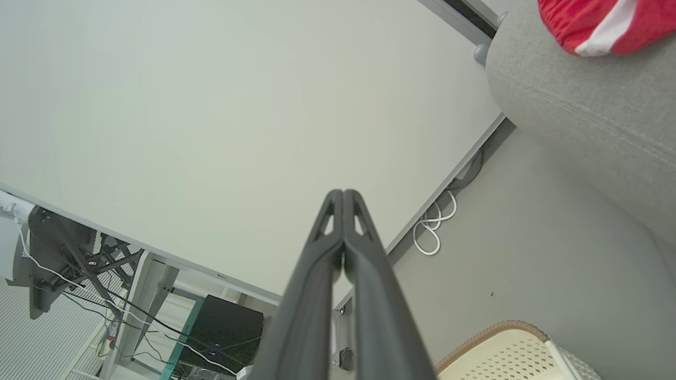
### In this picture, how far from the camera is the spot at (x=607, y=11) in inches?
7.0 in

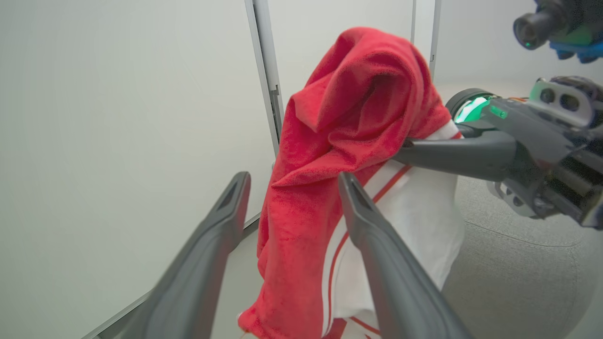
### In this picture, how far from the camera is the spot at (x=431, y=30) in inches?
48.2 in

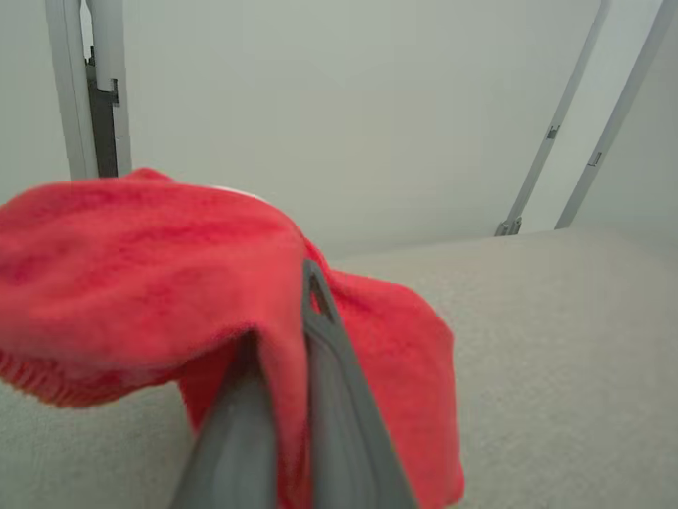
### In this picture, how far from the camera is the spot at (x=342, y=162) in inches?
25.8 in

